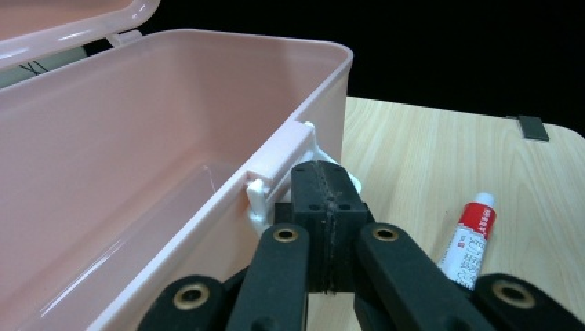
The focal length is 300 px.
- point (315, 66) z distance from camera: 197 millimeters
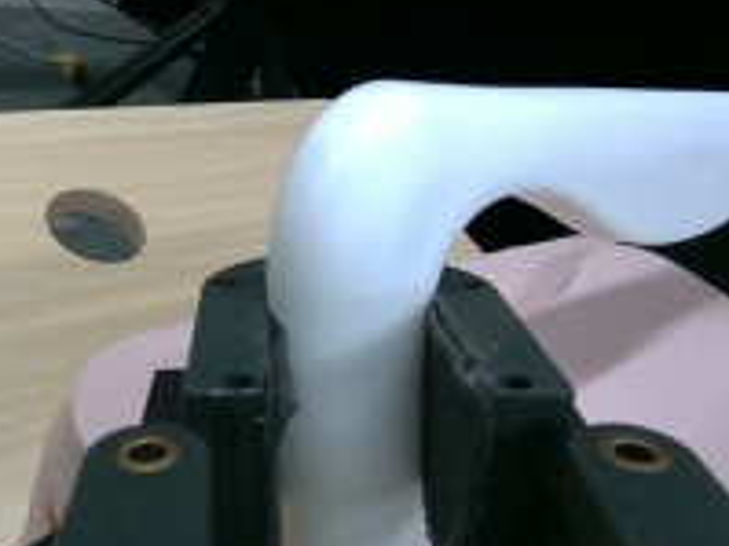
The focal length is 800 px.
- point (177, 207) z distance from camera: 413 millimeters
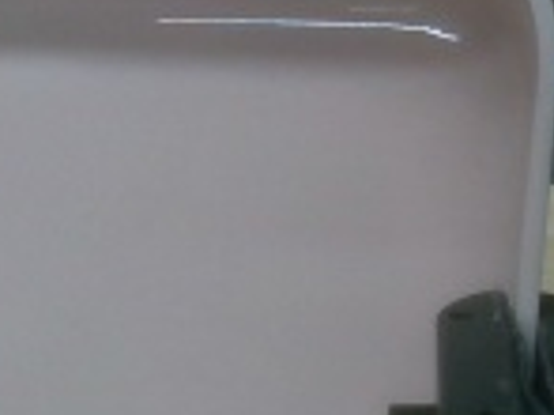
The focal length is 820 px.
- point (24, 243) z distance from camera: 198 millimeters
